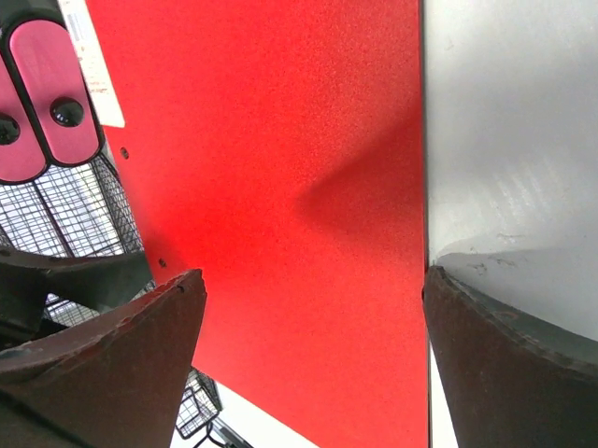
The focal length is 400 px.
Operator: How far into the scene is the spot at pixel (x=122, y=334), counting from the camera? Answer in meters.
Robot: 0.087 m
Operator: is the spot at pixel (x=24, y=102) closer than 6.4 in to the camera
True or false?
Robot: false
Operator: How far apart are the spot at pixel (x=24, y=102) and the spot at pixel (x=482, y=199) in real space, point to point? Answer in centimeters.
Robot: 44.4 cm
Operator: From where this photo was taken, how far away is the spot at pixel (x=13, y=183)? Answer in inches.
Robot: 18.3 in
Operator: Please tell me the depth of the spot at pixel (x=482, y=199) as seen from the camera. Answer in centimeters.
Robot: 11.6 cm
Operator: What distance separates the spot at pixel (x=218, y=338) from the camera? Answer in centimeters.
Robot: 29.8 cm
